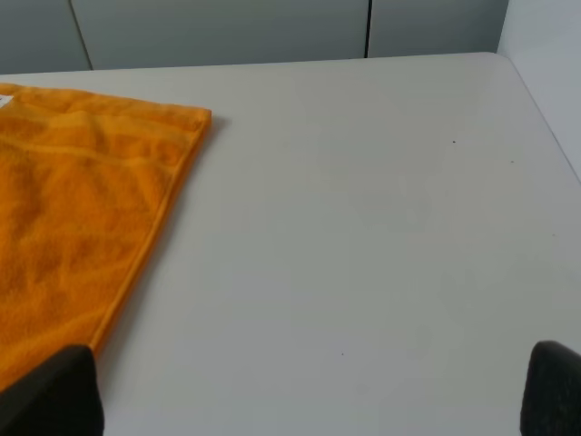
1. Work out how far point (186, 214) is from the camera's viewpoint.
48.9 centimeters
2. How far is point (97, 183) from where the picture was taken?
51.1 centimeters
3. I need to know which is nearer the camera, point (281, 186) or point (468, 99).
point (281, 186)
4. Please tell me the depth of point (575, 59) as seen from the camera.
51.9 centimeters
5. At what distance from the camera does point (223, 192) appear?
50.9 centimeters
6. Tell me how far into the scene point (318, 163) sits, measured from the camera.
53.6 centimeters
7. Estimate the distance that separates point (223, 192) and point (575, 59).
35.3 centimeters
